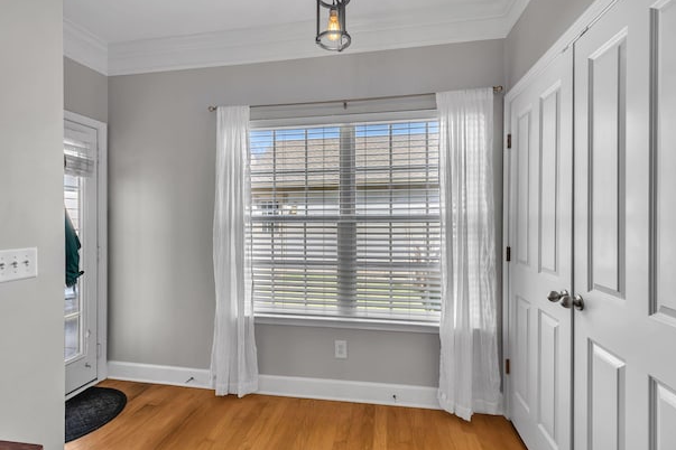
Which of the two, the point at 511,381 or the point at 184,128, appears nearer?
the point at 511,381

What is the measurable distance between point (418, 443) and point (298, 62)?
8.83 feet

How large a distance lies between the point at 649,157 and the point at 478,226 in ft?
4.25

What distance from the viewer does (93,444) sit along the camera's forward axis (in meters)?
2.11

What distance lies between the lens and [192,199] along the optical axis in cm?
283

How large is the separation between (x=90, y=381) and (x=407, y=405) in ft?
8.17

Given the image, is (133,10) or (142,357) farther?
(142,357)

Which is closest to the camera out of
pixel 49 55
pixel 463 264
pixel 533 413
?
pixel 49 55

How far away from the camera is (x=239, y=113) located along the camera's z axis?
8.70 feet

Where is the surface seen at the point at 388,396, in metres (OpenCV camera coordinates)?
(0.36, 1.24, 2.59)

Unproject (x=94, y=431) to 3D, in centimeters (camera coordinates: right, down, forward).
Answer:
(-154, 131, 224)

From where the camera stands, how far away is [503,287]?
2.42 m

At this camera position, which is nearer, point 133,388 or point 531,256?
point 531,256

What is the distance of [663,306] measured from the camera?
1.06 m

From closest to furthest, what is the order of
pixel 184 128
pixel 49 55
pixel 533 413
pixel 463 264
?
1. pixel 49 55
2. pixel 533 413
3. pixel 463 264
4. pixel 184 128

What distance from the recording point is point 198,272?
2.84 m

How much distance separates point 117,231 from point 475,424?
3.06 meters

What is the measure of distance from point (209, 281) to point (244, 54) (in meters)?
1.79

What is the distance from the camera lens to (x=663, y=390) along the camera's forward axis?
1.07 metres

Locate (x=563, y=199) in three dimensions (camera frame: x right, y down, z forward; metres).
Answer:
(1.02, -0.11, 1.65)

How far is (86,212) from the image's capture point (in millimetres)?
2786

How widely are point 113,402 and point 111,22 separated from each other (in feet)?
9.10

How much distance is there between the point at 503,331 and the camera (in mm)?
2433
